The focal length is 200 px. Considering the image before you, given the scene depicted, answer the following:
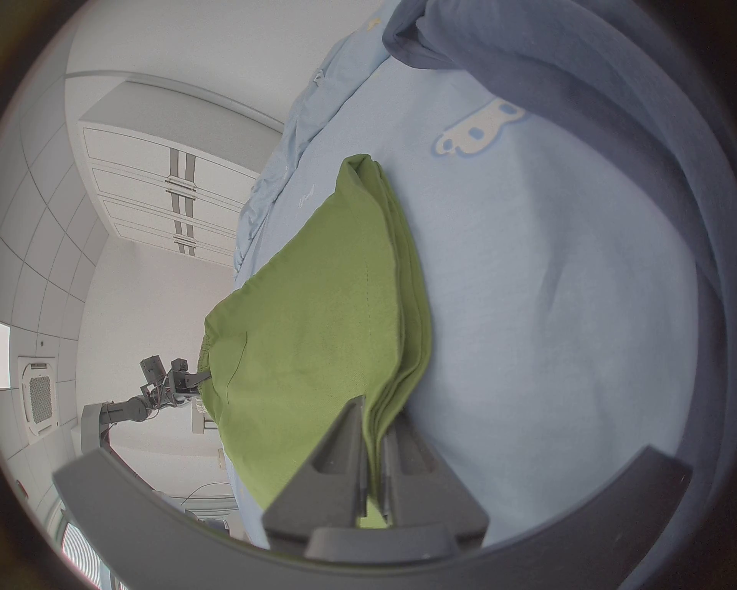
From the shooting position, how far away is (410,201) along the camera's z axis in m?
0.093

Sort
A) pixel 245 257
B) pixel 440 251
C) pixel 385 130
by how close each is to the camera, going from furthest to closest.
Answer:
pixel 245 257
pixel 385 130
pixel 440 251

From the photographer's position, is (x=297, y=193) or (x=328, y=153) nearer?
(x=328, y=153)

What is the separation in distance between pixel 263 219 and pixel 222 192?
35.53 inches

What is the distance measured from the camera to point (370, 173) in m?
0.103

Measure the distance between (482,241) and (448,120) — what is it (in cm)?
8.1

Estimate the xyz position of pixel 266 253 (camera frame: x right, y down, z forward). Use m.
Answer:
(-0.207, -0.087, 0.376)

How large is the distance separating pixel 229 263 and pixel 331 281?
2524 mm

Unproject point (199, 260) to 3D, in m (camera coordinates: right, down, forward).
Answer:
(-2.041, -0.431, 1.951)

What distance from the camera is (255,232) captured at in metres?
0.686

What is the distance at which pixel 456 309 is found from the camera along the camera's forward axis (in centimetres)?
6.4

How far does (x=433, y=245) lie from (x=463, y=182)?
3.0 centimetres

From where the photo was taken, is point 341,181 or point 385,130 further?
point 385,130

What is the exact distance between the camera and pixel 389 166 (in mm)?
115

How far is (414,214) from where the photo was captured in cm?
8.9

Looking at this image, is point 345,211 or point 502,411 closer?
point 502,411

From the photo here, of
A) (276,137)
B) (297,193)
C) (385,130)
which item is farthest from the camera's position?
(276,137)

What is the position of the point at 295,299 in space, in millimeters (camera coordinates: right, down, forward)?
(-59, 3, 156)

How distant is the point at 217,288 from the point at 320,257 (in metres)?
2.865

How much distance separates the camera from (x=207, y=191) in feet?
3.390

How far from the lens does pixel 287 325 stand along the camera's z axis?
0.517 feet

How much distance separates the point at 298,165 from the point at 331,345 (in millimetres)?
457

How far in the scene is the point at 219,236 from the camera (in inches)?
60.32
